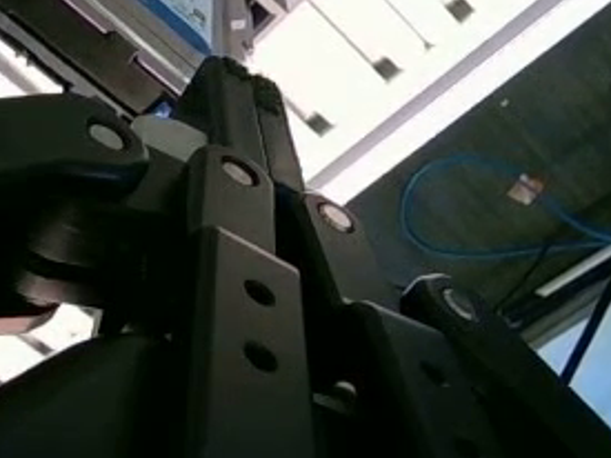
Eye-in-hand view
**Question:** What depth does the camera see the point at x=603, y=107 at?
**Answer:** approximately 1.404 m

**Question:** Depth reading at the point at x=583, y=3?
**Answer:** approximately 0.390 m

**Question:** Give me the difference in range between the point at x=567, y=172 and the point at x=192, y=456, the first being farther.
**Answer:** approximately 1.399 m

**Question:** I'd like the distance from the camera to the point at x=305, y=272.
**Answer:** approximately 0.115 m

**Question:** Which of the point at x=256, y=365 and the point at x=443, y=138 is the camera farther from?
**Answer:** the point at x=443, y=138

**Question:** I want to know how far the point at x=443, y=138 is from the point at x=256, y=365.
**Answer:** approximately 1.348 m

